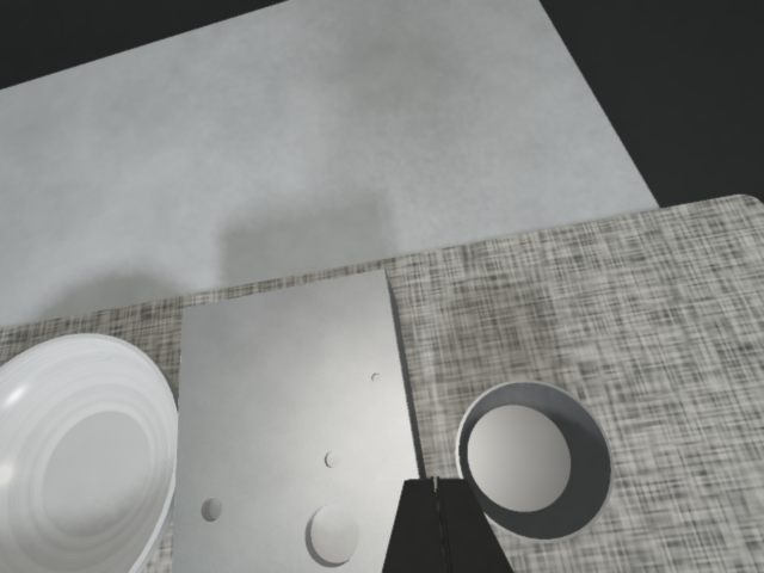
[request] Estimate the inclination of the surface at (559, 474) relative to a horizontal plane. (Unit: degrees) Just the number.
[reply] 0
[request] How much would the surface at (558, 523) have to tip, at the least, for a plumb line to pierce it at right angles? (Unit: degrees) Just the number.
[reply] 83
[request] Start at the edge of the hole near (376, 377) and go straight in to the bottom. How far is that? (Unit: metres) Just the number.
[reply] 0.004
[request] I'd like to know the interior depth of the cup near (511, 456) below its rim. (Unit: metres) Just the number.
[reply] 0.044
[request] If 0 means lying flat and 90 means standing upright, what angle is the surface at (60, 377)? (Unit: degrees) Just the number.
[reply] 37
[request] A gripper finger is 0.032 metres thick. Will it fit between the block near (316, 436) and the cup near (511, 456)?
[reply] no
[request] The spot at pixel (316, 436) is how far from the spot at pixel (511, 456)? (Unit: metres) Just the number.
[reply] 0.107
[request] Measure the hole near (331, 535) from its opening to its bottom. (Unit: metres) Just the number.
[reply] 0.009
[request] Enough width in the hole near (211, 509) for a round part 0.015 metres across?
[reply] no
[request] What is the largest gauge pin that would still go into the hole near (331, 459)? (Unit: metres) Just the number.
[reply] 0.007
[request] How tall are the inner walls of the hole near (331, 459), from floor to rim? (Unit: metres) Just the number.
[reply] 0.004
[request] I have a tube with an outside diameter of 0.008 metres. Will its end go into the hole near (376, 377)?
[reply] no
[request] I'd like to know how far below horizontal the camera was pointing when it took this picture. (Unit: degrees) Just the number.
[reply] 67
